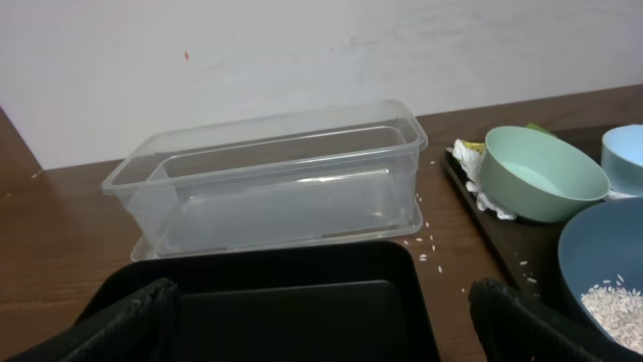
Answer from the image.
- the surface at <505, 24> vs the surface at <8, 232> nearer: surface at <8, 232>
- direct distance the surface at <8, 232>–the surface at <439, 115> (centimeters): 69.5
- the surface at <199, 232> depth from viewpoint (centimeters): 34.2
- the surface at <531, 52> z-depth (centimeters): 55.3
- straight-line distance the surface at <199, 232> to the surface at <502, 261> (centimeters): 29.4
